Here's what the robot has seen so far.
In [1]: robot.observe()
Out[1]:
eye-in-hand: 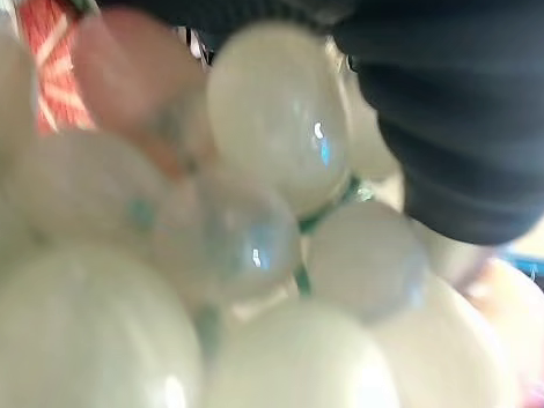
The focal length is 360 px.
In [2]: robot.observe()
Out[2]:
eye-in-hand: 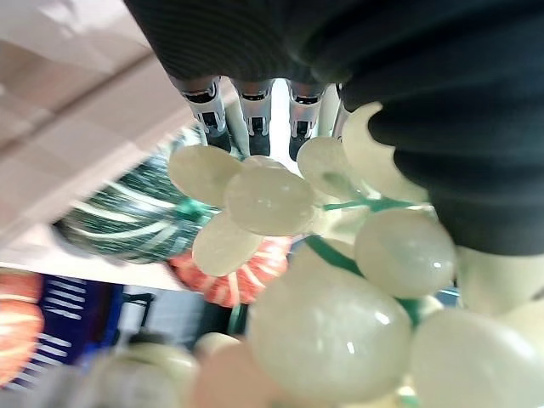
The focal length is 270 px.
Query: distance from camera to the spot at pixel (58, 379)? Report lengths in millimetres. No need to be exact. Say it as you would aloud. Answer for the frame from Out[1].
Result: fifty millimetres
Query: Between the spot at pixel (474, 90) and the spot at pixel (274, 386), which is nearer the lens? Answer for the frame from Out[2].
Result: the spot at pixel (474, 90)
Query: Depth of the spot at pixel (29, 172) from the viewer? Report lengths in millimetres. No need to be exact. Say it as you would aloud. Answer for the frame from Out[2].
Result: one hundred eighty-eight millimetres
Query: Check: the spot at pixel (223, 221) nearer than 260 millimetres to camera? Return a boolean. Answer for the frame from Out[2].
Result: true
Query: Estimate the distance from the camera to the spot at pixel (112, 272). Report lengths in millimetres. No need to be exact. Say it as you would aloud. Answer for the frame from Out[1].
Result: fifty-nine millimetres
